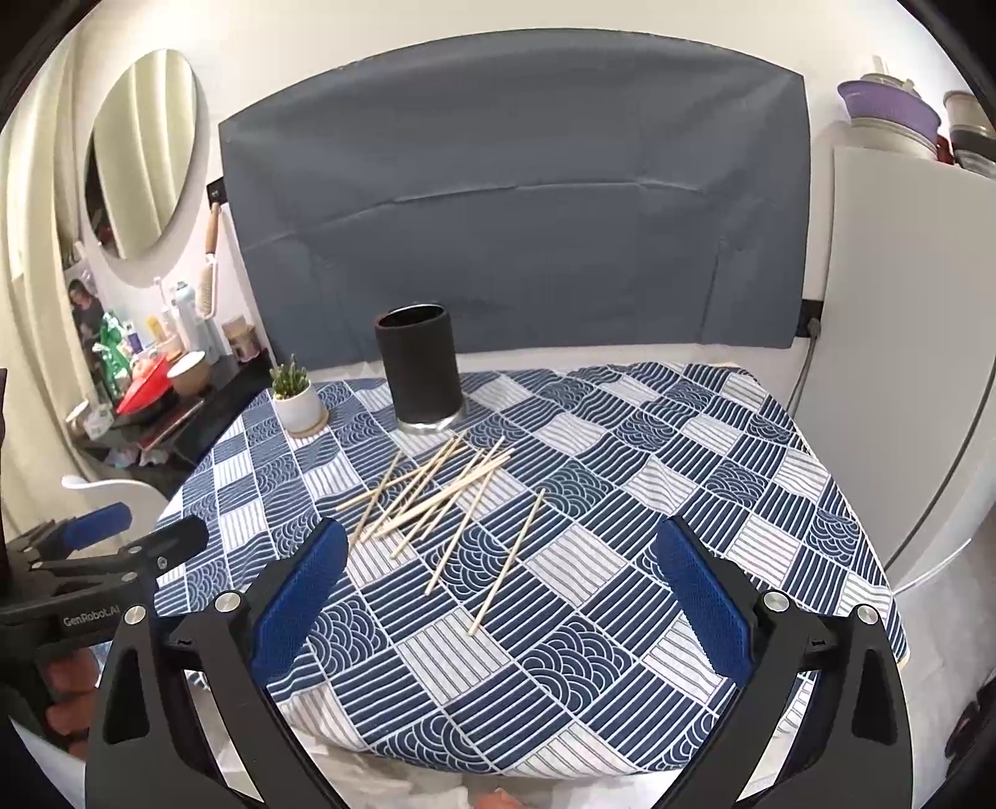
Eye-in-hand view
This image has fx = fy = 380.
Q: Determine which object is narrower in real life: the black cylindrical holder at 413,335 or the small potted cactus.
A: The small potted cactus
Q: To head to the small potted cactus, should the grey cloth at 558,187 move down or up in the image?
A: Down
Q: Relative position in the image: is the small potted cactus right or left of the grey cloth at 558,187?
A: Left
Q: In the camera image, is the black cylindrical holder at 413,335 up or down from the grey cloth at 558,187?
A: Down
